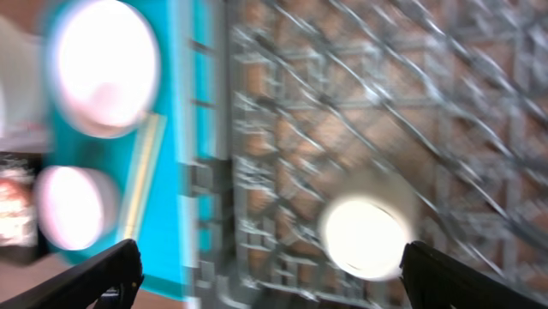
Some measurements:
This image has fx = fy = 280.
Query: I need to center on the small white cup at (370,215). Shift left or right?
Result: right
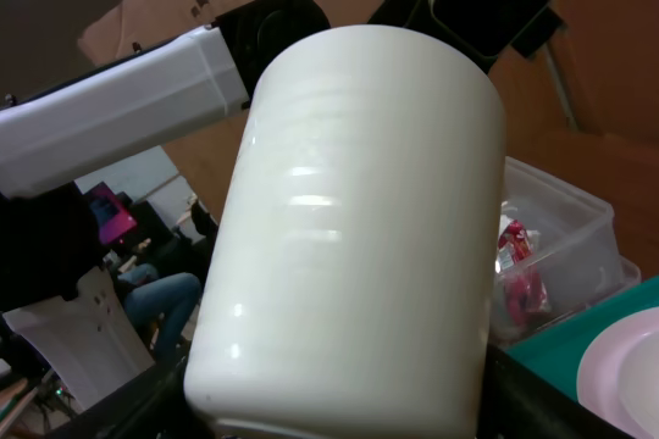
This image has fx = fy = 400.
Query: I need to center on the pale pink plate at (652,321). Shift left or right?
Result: right
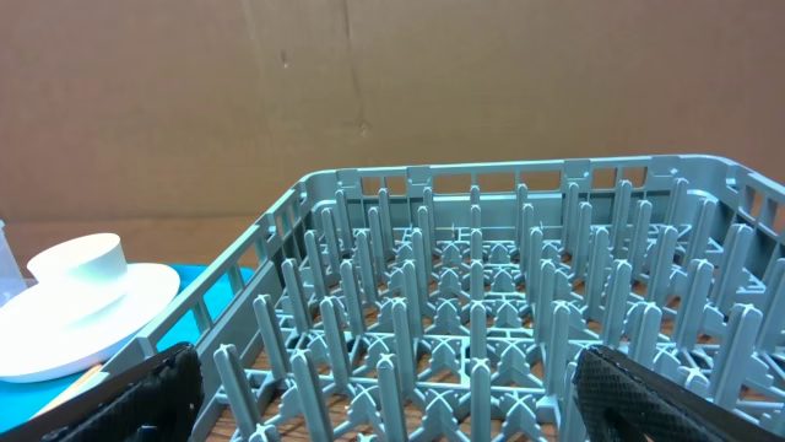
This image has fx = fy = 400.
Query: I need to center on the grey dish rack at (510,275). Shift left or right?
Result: right
